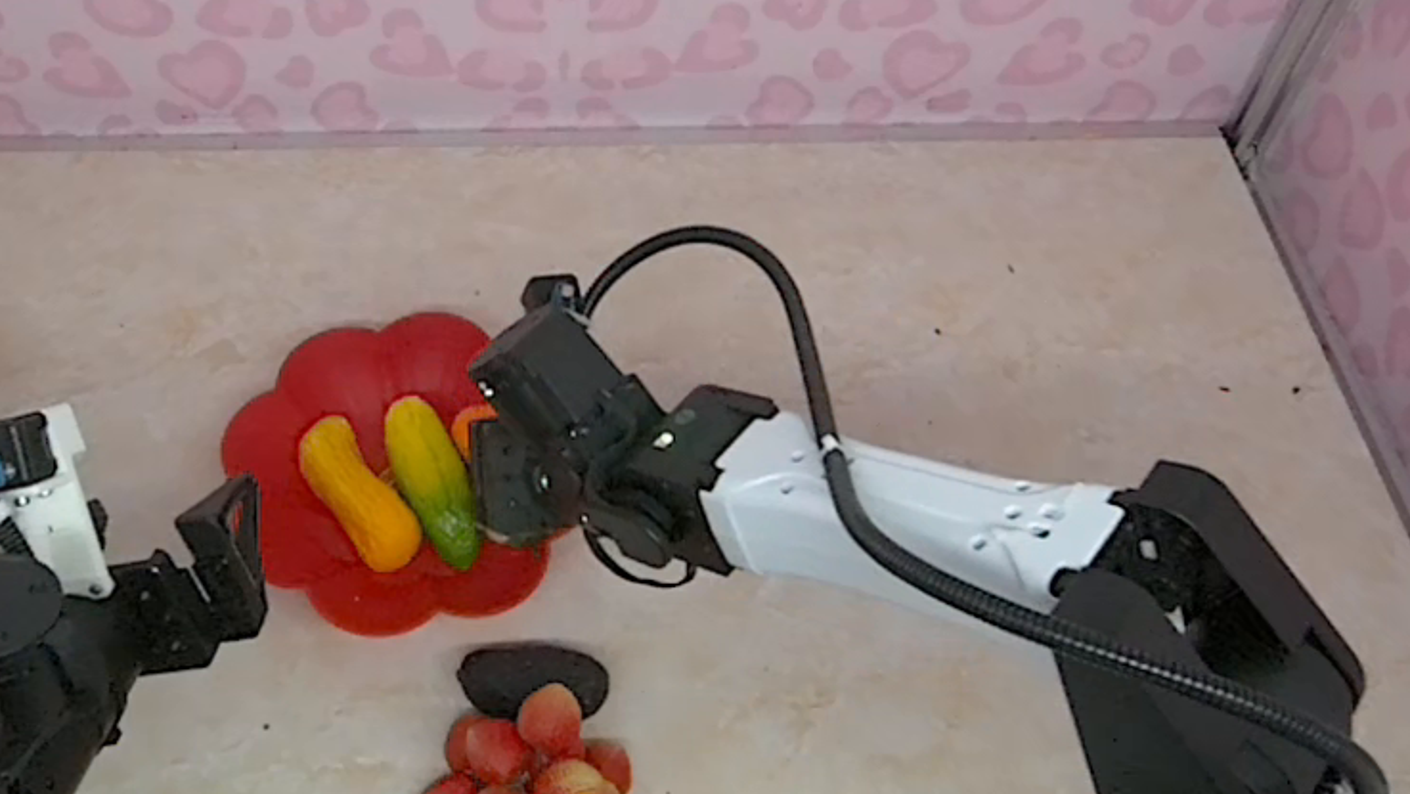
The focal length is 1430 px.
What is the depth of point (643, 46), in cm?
120.5
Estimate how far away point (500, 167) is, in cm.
122.6
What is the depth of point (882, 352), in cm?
109.3
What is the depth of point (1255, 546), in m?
0.53
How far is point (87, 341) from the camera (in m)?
1.11
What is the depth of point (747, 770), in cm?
90.1
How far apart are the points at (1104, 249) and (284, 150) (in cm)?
69.1
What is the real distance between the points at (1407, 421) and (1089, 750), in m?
0.73
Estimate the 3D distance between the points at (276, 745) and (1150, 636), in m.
0.57
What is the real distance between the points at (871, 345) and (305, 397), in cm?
43.1
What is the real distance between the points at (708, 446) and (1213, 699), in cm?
26.0
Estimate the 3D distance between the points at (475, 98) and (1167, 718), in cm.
84.7
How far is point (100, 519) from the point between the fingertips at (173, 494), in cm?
4.6
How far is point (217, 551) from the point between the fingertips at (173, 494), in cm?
9.7
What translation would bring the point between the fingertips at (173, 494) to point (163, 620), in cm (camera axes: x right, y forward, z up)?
1.7, -9.6, -4.3
